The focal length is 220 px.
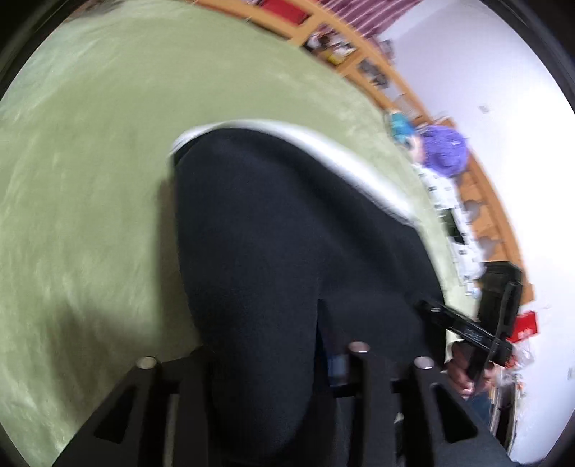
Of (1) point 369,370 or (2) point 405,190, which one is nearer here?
(1) point 369,370

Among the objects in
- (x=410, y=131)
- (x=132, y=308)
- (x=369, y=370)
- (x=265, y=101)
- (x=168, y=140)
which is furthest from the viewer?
(x=410, y=131)

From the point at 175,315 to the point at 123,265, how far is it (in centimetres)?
4.8

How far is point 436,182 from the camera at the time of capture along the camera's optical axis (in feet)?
3.054

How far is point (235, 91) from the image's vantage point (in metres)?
0.269

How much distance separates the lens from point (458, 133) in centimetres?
92.5

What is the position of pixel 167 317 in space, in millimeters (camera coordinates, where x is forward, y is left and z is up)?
(124, 75, -42)

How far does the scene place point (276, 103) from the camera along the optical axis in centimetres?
32.1

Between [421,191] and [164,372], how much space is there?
1.009 meters

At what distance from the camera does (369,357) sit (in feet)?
0.232

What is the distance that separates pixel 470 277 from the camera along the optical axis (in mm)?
741

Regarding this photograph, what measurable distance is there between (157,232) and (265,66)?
484 mm

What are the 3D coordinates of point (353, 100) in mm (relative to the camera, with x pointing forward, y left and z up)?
(712, -277, 605)

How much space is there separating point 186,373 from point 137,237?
4.28 inches

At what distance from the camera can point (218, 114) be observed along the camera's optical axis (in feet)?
0.743

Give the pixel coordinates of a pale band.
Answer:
(323,144)

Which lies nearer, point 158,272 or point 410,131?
point 158,272

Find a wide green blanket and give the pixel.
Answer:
(90, 180)

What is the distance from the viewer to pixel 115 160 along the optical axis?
133 millimetres
